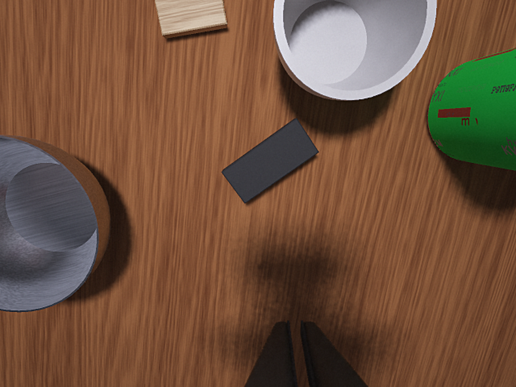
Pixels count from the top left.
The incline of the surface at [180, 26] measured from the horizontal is 1°.
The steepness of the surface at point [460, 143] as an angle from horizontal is 90°.
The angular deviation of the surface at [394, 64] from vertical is 5°.
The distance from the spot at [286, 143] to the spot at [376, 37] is 4 inches.
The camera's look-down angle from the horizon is 77°.
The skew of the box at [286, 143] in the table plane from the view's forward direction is 59°.
